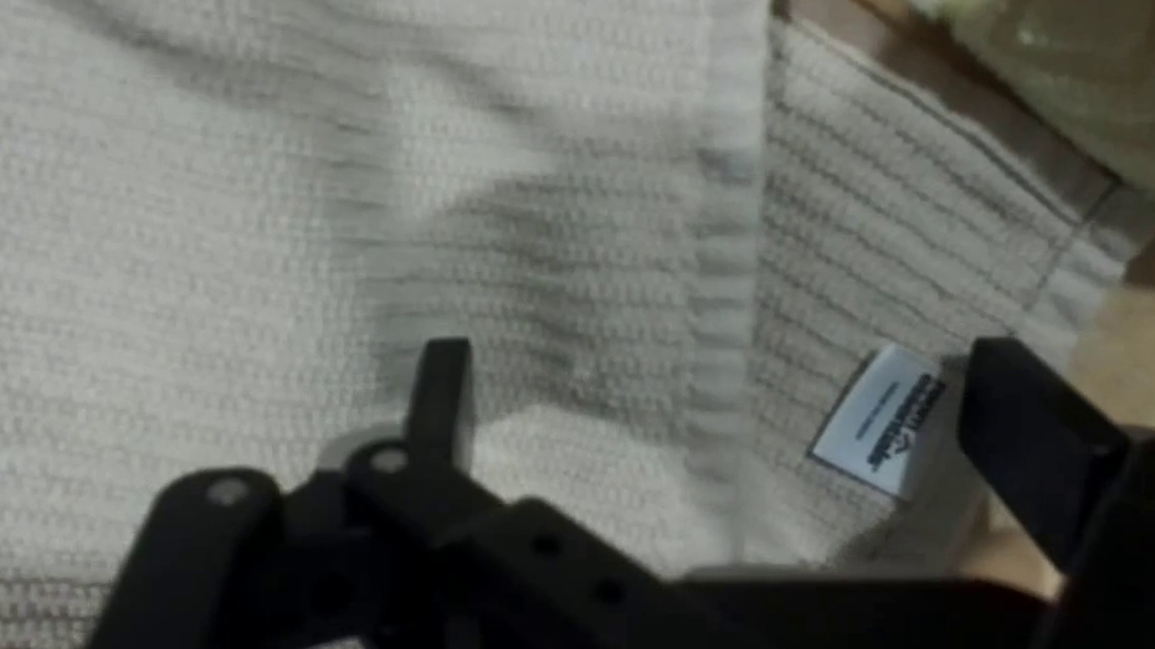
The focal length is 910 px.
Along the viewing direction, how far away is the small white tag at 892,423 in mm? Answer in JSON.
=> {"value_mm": 170}
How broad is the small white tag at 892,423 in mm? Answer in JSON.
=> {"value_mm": 21}
